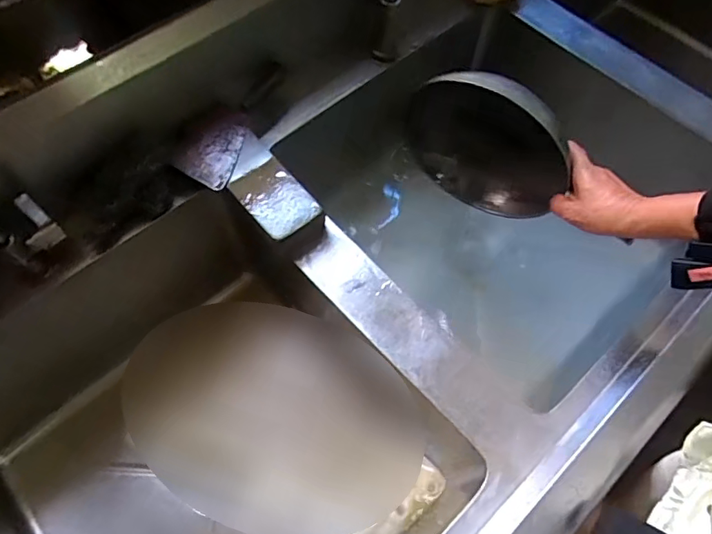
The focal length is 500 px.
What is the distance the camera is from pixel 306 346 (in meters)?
0.82

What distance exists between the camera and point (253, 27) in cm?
62.5

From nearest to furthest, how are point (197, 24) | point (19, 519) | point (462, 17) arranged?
point (197, 24) → point (19, 519) → point (462, 17)

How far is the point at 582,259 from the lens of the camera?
81.9cm

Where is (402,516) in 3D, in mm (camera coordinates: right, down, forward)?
(67, 364, 726)

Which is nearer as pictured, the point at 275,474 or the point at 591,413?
the point at 591,413

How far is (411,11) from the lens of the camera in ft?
2.68

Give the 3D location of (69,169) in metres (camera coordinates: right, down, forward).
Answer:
(-0.339, -0.115, 0.588)

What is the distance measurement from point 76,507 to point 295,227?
551 millimetres

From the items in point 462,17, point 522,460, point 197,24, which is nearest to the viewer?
point 522,460

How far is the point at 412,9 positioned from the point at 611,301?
57.7 cm

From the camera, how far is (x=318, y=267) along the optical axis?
622 millimetres

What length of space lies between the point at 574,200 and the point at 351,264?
0.28 metres

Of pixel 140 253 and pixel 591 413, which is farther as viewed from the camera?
pixel 140 253

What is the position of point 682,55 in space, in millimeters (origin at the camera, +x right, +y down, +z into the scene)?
(751, -487, 1147)

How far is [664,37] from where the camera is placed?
119.1 cm

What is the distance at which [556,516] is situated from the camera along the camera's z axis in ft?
1.64

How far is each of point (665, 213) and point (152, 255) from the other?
0.69 metres

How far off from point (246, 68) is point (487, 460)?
585mm

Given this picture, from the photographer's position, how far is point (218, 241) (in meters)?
0.78

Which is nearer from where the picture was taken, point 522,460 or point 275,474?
point 522,460

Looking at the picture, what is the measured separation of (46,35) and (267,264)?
1.398 ft

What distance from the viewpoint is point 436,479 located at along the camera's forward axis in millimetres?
739
